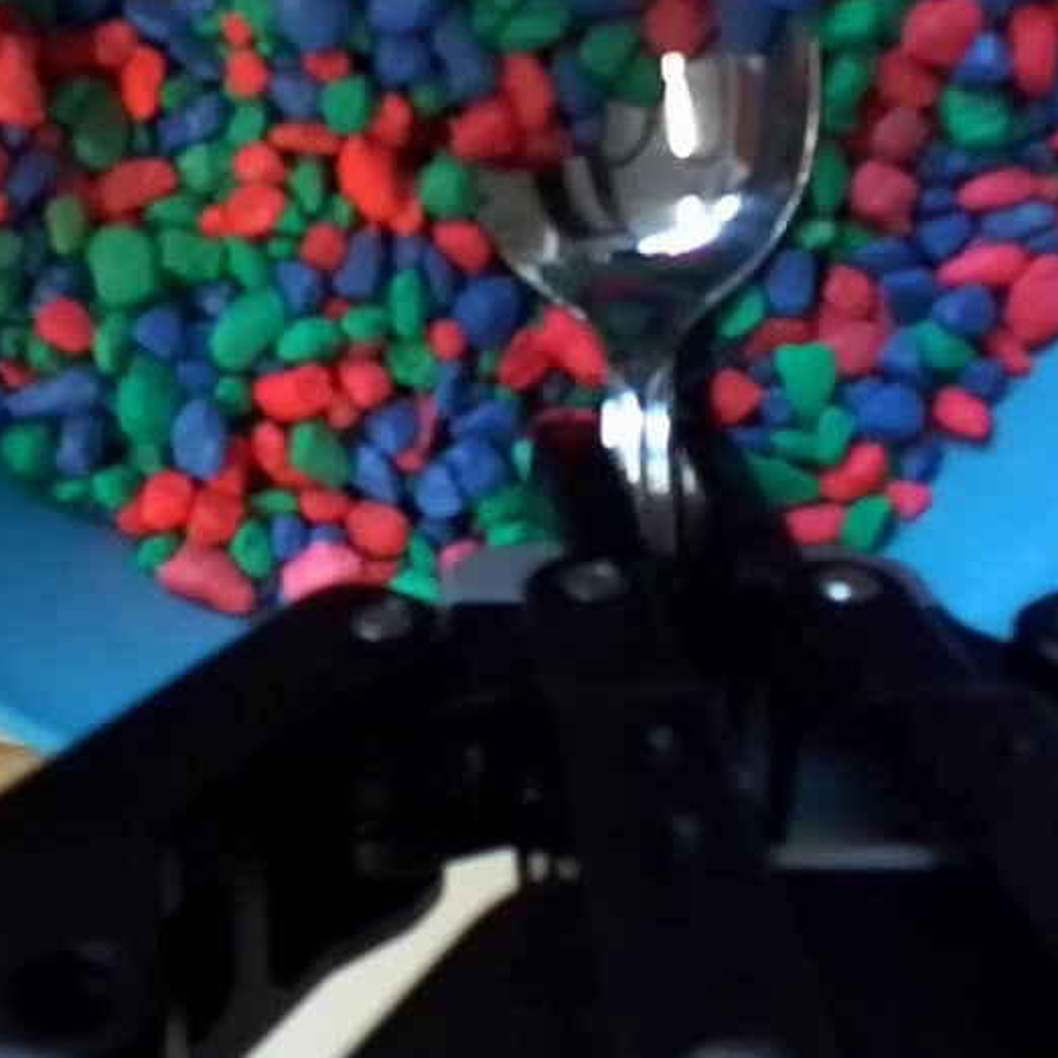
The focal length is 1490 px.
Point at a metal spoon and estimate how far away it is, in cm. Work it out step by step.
Pixel: (633, 228)
Endpoints: (485, 202), (731, 289)
Apparent span = √((731 − 485)² + (289 − 202)²) = 261 px
True span ≈ 2.9 cm
Distance = focal length × true span ÷ apparent span = 1490 × 2.9 ÷ 261 = 16.6 cm
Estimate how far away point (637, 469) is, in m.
0.16
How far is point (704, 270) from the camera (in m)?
0.16
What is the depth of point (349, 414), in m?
0.17
